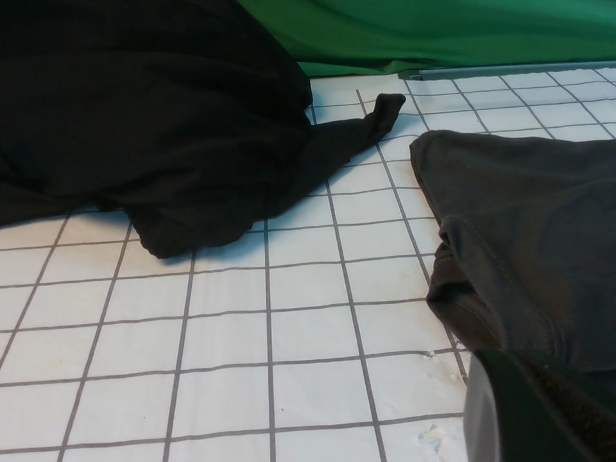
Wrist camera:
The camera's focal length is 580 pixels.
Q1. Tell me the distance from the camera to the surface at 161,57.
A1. 394 millimeters

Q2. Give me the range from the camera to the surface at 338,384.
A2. 282 millimeters

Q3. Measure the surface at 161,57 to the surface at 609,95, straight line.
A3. 404 millimeters

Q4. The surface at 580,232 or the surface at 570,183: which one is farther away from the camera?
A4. The surface at 570,183

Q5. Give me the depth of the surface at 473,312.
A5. 294 millimeters

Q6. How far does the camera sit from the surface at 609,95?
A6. 542 millimeters

